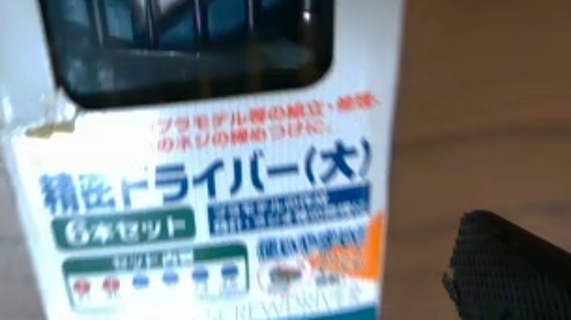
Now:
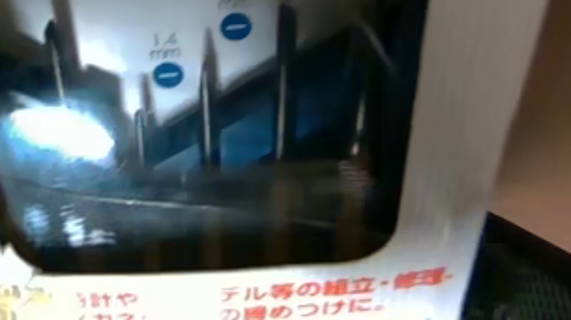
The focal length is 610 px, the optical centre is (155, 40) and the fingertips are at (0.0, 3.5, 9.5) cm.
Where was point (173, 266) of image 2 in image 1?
[177, 97]
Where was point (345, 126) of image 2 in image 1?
[297, 1]
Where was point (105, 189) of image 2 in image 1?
[128, 47]
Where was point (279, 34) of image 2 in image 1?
out of view
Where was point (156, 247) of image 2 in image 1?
[165, 87]
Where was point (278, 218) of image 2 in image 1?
[251, 66]
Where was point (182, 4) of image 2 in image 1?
out of view
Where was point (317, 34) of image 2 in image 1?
out of view
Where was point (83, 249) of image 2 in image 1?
[111, 92]
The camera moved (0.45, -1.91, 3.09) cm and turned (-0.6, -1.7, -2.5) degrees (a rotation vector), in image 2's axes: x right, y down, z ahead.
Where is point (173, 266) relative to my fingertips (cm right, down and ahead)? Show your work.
In image 1: (177, 97)
Lens distortion: small
With the camera's turn undone = (177, 97) rotated by (0.6, 1.7, 2.5) degrees = (193, 92)
Shift in y = 92 - 266 = -174 px
Pixels from centre = 92 - 40 = 52 px
Depth = (focal length · move down - pixels from centre · move ahead) / shift = (610 · (-1.91) - 52 · 3.09) / (-174) = (-1165.1 - 160.68) / (-174) = -1325.78 / (-174) = 7.6 cm
Right of the camera = (x - centre x) · depth / focal length = (173 - 155) · 7.6 / 610 = 0.2 cm
Down from the camera = (y - centre y) · depth / focal length = (266 - 40) · 7.6 / 610 = 2.8 cm
From the fingertips = (right, down, depth) - fingertips = (0.2, 2.8, 7.6) - (0.0, 3.5, 9.5) = (0.2, -0.7, -1.9) cm
Would closing now pinch that exact spot? maybe
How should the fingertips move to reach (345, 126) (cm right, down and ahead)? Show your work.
In image 1: (297, 1)
Lens distortion: small
With the camera's turn undone = (297, 1) rotated by (0.6, 1.7, 2.5) degrees = (318, 1)
Shift in y = 1 - 126 = -125 px
Pixels from centre = 1 - 40 = -39 px
Depth = (focal length · move down - pixels from centre · move ahead) / shift = (610 · (-1.91) - (-39) · 3.09) / (-125) = (-1165.1 - (-120.51)) / (-125) = -1044.59 / (-125) = 8.4 cm
Right of the camera = (x - centre x) · depth / focal length = (345 - 155) · 8.4 / 610 = 2.6 cm
Down from the camera = (y - centre y) · depth / focal length = (126 - 40) · 8.4 / 610 = 1.2 cm
From the fingertips = (right, down, depth) - fingertips = (2.6, 1.2, 8.4) - (0.0, 3.5, 9.5) = (2.6, -2.3, -1.1) cm
Would closing now pinch that exact spot? no
